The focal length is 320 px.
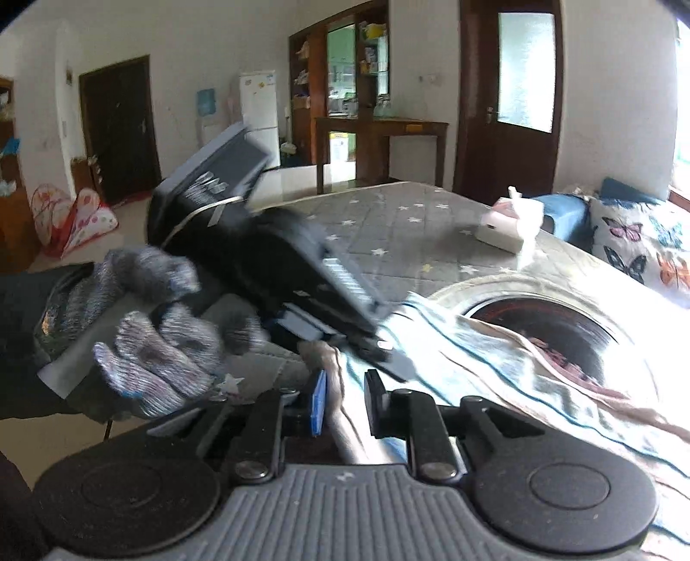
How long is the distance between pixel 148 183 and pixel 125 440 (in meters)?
4.92

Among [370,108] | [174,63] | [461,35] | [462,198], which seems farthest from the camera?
[174,63]

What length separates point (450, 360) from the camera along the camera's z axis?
25.4 centimetres

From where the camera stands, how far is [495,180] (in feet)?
7.14

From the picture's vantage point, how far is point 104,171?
332.2 centimetres

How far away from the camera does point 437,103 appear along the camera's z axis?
2.20 meters

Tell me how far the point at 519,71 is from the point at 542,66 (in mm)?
215

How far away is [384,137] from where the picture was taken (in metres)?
2.78

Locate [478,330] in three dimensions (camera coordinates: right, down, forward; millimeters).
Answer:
(128, 29, 286)

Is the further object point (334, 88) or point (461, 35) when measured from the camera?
point (334, 88)

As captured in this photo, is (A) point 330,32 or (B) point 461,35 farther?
(A) point 330,32

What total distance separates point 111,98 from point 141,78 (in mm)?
515

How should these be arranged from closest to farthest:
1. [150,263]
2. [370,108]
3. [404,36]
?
[150,263], [404,36], [370,108]

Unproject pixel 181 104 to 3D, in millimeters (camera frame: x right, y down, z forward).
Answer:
(-2249, -2696, 3427)

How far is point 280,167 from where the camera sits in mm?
4304

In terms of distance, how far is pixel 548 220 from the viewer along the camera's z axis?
3.531 ft

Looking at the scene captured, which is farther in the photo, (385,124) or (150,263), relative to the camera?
(385,124)

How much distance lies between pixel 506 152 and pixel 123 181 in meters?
4.66

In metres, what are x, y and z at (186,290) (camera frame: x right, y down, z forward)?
(-0.074, -0.004, 0.139)

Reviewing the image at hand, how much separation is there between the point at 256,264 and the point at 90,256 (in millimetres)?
3146

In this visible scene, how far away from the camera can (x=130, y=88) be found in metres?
2.98

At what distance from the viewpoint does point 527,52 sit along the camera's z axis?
1.61 m

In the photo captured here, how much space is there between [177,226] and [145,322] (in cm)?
5.5
